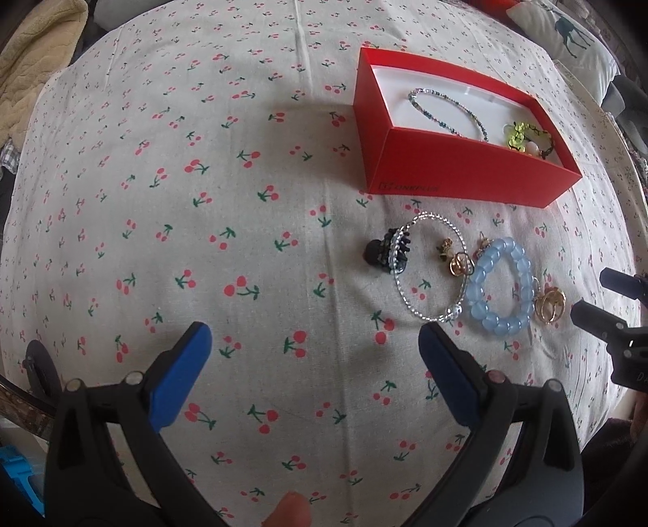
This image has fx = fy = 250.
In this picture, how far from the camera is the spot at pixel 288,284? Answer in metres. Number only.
0.129
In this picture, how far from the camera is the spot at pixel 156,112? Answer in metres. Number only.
0.165
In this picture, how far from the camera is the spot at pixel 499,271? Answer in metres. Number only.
0.135
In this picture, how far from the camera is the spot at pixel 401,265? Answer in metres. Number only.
0.135
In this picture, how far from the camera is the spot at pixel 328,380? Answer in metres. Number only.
0.112
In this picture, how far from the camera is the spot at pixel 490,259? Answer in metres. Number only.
0.135
